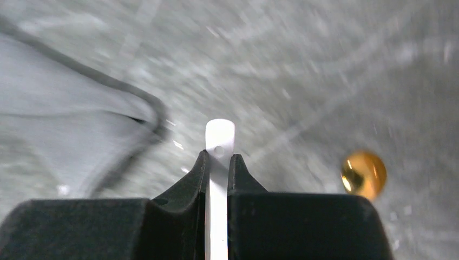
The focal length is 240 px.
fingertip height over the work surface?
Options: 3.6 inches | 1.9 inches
3.6 inches
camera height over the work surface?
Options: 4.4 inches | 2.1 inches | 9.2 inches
9.2 inches
